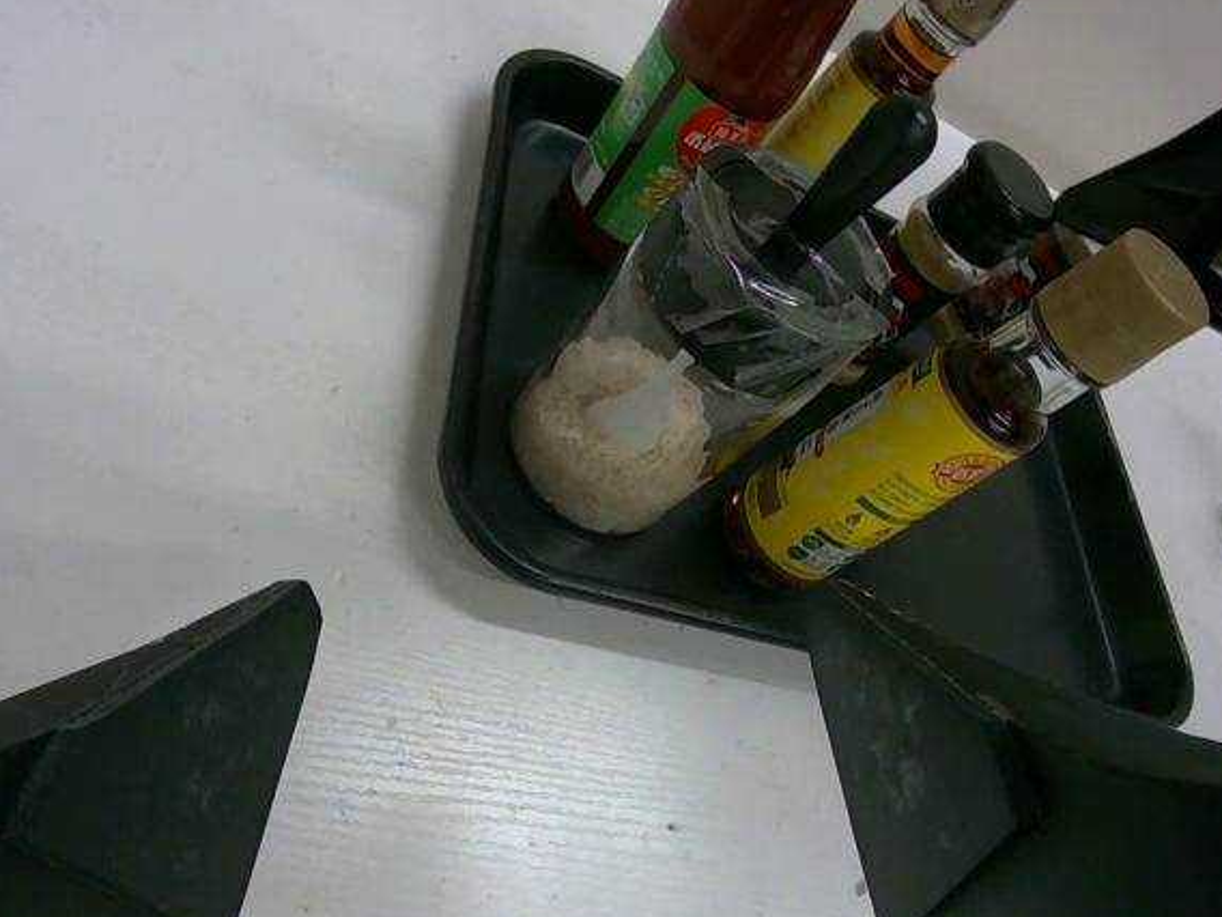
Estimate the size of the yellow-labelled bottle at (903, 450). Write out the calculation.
Real span ≈ 14.8 cm
Opposite edges: (736, 556), (1187, 271)
Span in the image = √((1187 - 736)² + (556 - 271)²) = 534 px
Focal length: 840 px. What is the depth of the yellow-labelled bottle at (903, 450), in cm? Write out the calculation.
Distance = focal length × real span / span in the image = 840 × 14.8 / 534 = 23.3 cm
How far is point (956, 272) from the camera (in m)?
0.307
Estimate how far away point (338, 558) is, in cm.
23.0
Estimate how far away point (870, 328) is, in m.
0.200
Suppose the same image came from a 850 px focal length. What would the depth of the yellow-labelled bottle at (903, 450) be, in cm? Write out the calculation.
Distance = focal length × real span / span in the image = 850 × 14.8 / 534 = 23.6 cm
